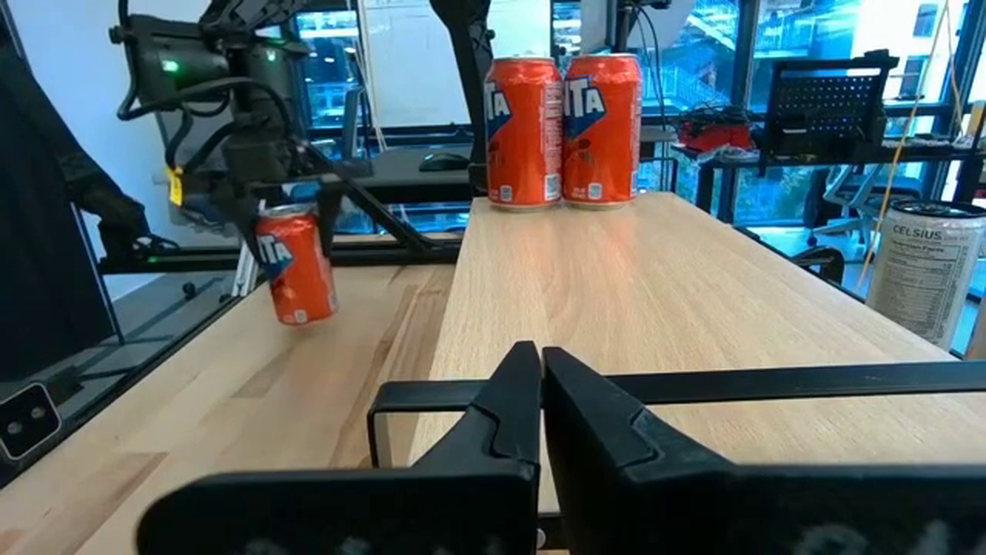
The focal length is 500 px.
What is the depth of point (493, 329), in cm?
22.1
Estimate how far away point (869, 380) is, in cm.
16.6
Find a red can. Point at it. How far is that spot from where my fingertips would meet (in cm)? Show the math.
Where the fingertips would meet: at (550, 363), depth ~ 10.9 cm
Red can: at (521, 91), depth ~ 39.0 cm
Forward = object depth - fingertip depth = 39.0 - 10.9 = 28.1 cm
Right of the fingertips ~ 0.5 cm
Down from the fingertips ~ -16.5 cm
Total distance = sqrt(forward**2 + right**2 + down**2) = sqrt(28.1**2 + 0.5**2 + (-16.5)**2) = 32.6 cm
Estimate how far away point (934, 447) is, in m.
0.138
